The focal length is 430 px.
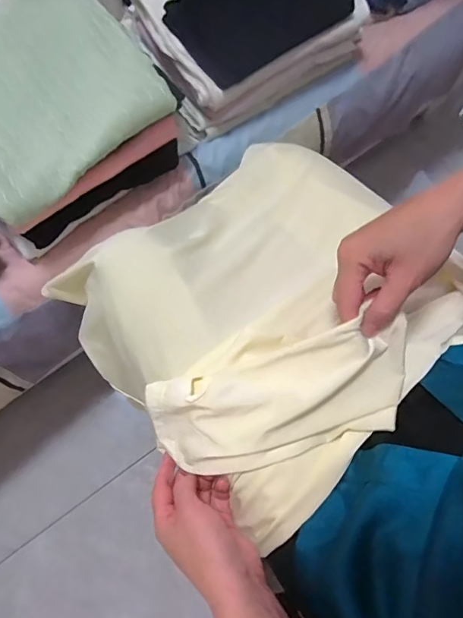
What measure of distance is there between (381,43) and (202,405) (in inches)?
26.41

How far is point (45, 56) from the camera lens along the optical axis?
517mm

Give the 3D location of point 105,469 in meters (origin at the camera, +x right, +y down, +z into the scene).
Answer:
(-0.265, 0.338, 0.856)

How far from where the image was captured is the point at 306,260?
0.458m

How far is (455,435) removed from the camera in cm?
30.6

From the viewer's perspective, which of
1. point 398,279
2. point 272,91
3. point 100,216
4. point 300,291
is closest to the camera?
point 398,279

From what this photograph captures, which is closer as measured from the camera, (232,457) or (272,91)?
(232,457)

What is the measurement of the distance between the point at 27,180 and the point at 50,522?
686mm

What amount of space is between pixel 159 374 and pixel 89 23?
43.5 cm

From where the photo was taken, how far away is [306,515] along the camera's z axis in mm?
340

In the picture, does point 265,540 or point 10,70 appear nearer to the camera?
point 265,540

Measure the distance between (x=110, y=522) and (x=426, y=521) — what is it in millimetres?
730

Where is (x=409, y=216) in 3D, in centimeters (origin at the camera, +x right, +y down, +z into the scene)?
(12.8, -6.4, 32.7)

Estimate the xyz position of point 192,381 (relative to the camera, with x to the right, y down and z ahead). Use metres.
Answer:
(-0.034, 0.064, 0.364)

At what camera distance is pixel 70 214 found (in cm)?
54.7

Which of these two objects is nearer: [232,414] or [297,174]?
[232,414]

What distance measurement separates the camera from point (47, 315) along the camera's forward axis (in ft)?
1.902

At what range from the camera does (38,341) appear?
0.600 meters

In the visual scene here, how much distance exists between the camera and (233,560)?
0.306m

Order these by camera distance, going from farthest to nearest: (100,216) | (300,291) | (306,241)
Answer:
(100,216), (306,241), (300,291)

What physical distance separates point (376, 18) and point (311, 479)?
723 millimetres

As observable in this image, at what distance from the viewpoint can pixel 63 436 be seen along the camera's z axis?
864 millimetres

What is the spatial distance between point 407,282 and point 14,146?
0.436m
